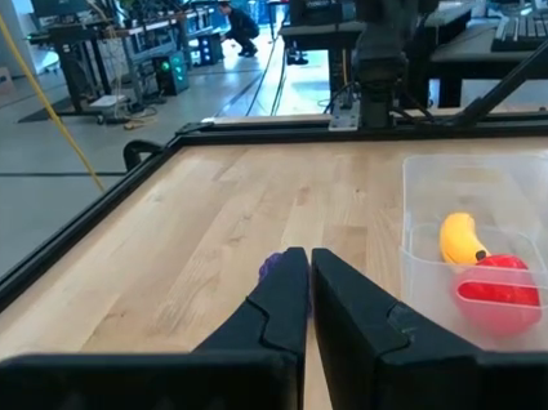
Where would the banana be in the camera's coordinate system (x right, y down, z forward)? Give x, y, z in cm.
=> [16.8, 4.6, 36.7]
